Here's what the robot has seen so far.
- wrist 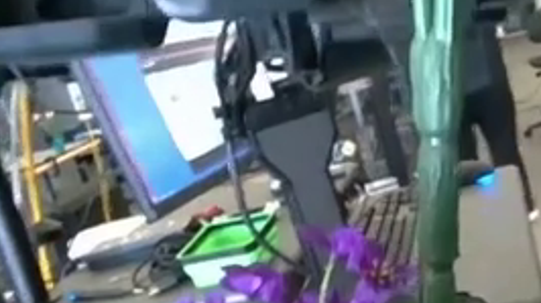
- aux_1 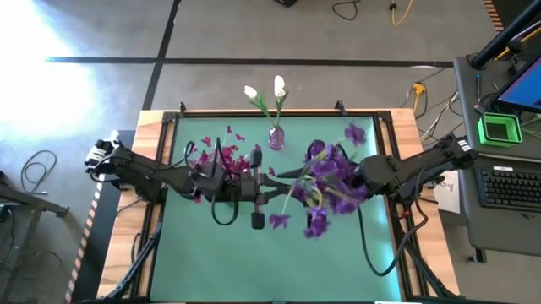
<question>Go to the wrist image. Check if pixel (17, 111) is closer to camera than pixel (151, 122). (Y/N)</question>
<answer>N</answer>
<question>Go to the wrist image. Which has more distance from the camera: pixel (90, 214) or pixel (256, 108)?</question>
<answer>Pixel (90, 214)</answer>
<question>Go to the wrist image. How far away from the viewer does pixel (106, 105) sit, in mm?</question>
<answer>861mm</answer>
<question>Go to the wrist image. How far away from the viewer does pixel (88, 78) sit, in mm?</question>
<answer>852mm</answer>
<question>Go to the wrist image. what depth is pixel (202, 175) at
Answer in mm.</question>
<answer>960mm</answer>
